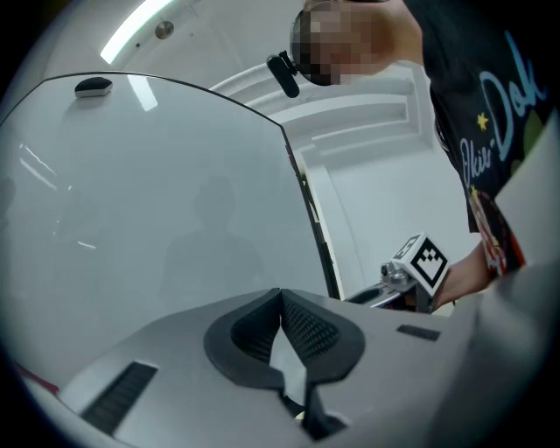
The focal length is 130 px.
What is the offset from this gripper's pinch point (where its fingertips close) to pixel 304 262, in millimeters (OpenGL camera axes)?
(55, -42, -207)

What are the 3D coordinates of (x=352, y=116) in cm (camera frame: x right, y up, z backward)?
(58.3, 85.2, -80.0)

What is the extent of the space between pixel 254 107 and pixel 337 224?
0.879 m

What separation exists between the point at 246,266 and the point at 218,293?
66 millimetres

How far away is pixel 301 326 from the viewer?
0.253ft

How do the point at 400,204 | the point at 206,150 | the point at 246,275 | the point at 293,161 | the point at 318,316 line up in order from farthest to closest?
the point at 400,204 > the point at 293,161 > the point at 206,150 > the point at 246,275 > the point at 318,316

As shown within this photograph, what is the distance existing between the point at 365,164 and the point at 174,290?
103.7 cm

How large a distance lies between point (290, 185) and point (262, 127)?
0.285m

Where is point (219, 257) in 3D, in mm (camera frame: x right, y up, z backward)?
(-97, -55, -201)

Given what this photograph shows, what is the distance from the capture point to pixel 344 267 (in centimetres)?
58.5

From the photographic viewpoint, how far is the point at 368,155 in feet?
2.421

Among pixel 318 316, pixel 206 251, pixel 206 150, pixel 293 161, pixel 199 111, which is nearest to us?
pixel 318 316

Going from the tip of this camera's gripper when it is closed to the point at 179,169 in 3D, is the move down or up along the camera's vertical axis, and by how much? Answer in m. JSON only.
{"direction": "up", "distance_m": 0.156}

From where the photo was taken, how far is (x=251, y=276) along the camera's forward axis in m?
0.222

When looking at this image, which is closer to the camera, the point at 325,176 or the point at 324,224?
the point at 324,224

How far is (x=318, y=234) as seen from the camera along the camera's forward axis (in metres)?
0.392

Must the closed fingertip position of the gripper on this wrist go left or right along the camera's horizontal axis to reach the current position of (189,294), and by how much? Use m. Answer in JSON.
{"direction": "left", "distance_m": 0.134}

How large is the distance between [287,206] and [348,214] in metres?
0.477

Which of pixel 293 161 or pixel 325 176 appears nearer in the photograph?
pixel 293 161

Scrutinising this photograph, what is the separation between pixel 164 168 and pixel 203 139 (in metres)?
0.127

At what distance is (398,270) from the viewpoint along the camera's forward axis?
160 millimetres

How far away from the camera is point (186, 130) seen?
0.774 ft

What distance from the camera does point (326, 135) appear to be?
2.853 ft

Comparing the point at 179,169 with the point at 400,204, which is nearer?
the point at 179,169

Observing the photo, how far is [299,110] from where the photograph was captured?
0.758 meters

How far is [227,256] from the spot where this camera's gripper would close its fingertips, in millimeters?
137

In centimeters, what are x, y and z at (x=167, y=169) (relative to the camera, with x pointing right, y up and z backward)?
(-20.2, 9.9, -18.8)
